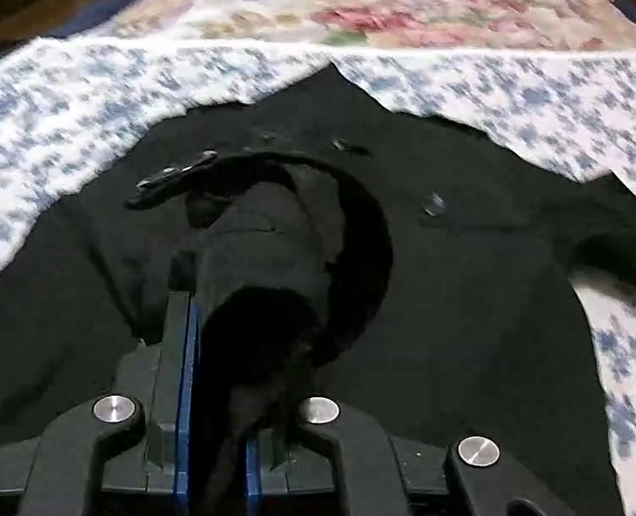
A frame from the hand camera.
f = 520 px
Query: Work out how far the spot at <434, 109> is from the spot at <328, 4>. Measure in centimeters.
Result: 66.8 centimeters.
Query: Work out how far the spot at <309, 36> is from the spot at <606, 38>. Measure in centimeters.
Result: 63.9 centimeters.
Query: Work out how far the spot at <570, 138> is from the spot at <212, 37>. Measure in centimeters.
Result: 68.7 centimeters.
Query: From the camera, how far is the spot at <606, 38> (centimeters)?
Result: 95.6 centimeters.
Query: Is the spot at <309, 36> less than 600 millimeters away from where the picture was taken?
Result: Nope.
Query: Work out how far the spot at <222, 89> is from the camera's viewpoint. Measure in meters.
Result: 0.727 meters.
